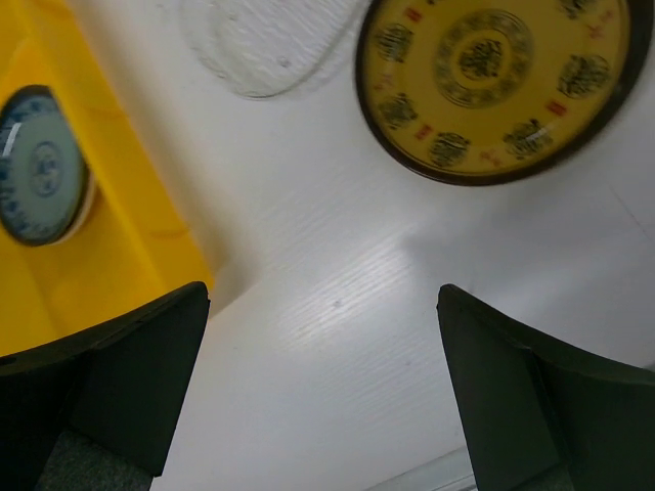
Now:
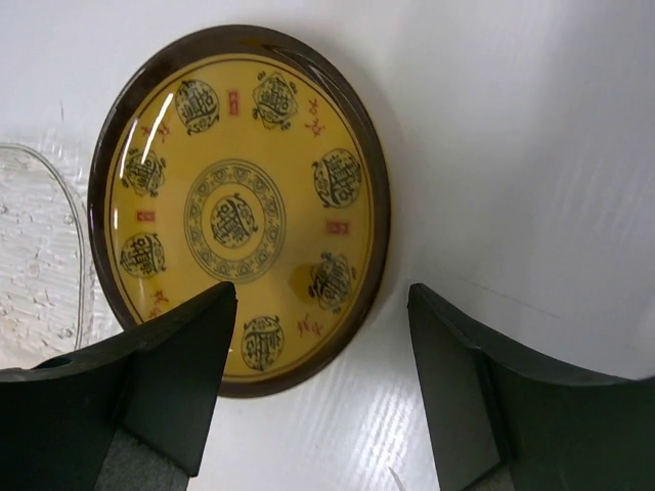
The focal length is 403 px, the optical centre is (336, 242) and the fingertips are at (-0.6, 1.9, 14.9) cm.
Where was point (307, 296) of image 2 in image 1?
[500, 139]
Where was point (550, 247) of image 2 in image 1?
out of view
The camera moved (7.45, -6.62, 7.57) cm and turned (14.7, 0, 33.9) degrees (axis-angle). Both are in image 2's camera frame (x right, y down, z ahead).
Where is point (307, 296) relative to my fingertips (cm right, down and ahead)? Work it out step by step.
In image 1: (500, 139)
Lens distortion: small
Corrected for the turn = (500, 139) rotated by (-14.7, 0, -33.9) degrees = (439, 170)
Parallax in x = 439 - 307 = 132 px
Pixels from centre = 439 - 336 = 103 px
Depth = (focal length × move right - pixels from centre × move ahead) / parallax = (403 × 7.45 - 103 × 7.57) / 132 = (3002.35 - 779.71) / 132 = 2222.64 / 132 = 16.8 cm
Right of the camera = (x - centre x) × depth / focal length = (307 - 336) × 16.8 / 403 = -1.2 cm
Down from the camera = (y - centre y) × depth / focal length = (296 - 242) × 16.8 / 403 = 2.3 cm
Offset = (right, down, depth) - fingertips = (-1.2, 2.3, 16.8) - (-0.6, 1.9, 14.9) = (-0.6, 0.4, 1.9) cm
Between the fingers? maybe
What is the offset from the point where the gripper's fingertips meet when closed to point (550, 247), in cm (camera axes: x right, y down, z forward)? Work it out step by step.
In image 1: out of view, so can't triangulate
Depth ≈ 13.3 cm
Right of the camera = (x - centre x) × depth / focal length = (550 - 336) × 13.3 / 403 = 7.1 cm
Down from the camera = (y - centre y) × depth / focal length = (247 - 242) × 13.3 / 403 = 0.2 cm
Offset = (right, down, depth) - fingertips = (7.1, 0.2, 13.3) - (-0.6, 1.9, 14.9) = (7.7, -1.7, -1.6) cm
Between the fingers? no
